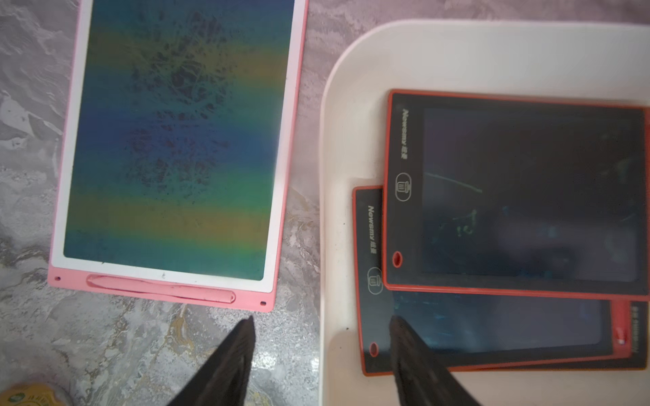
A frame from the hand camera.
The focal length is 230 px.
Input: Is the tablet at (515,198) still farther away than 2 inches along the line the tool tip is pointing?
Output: Yes.
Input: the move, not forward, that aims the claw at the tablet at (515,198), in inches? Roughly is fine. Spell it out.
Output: Right six inches, up zero inches.
